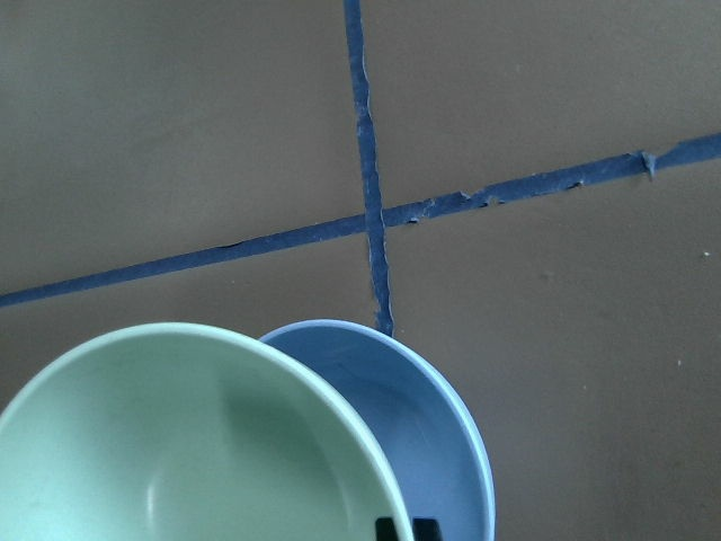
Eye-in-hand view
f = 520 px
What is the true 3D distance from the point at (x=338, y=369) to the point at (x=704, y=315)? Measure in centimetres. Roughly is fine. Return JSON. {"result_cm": 15}
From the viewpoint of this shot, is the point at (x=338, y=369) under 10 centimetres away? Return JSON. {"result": false}
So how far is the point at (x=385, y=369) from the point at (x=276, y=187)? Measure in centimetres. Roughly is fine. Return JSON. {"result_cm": 13}
